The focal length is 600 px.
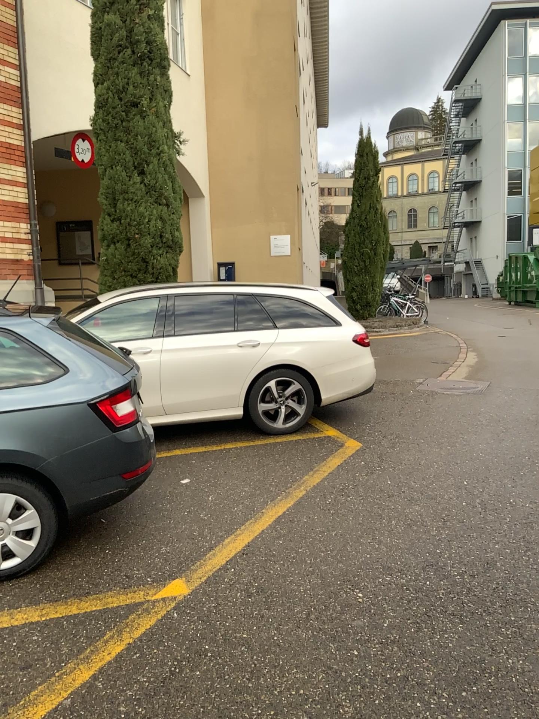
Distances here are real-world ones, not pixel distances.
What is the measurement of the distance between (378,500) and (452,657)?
5.29 feet

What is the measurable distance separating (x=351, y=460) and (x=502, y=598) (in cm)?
202

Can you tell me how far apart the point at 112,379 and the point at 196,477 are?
127 centimetres

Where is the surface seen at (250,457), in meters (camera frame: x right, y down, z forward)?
(-0.15, 0.88, 4.97)

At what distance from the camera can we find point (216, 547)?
3.47 meters

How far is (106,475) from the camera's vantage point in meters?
3.43

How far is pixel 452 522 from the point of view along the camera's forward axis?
146 inches

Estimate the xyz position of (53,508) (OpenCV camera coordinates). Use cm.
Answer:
(-119, 87, 333)

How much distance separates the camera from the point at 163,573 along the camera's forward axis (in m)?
3.20

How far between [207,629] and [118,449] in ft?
3.79

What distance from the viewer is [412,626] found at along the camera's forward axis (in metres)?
2.70

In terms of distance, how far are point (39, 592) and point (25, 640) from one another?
0.41 m

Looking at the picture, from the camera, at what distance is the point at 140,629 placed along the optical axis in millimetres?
2723

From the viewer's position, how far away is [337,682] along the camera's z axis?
7.77ft

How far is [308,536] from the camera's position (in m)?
3.60

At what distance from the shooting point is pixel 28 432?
10.4 ft

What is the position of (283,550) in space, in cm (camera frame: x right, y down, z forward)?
(9, 114, 344)

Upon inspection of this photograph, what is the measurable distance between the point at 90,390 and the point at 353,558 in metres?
1.76
